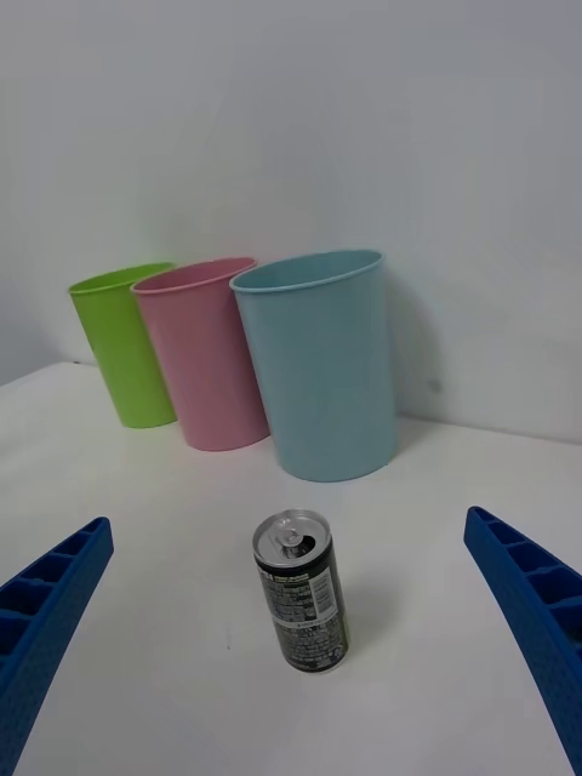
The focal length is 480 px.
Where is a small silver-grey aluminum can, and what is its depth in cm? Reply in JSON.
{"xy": [302, 589], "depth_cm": 29.5}
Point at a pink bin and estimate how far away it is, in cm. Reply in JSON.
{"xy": [207, 351], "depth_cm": 56.8}
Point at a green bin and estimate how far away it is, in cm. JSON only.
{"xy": [120, 343], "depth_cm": 67.7}
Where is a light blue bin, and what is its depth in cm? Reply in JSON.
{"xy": [321, 360], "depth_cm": 46.3}
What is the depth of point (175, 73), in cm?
60.2
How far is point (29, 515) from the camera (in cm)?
57.1
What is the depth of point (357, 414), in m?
0.492
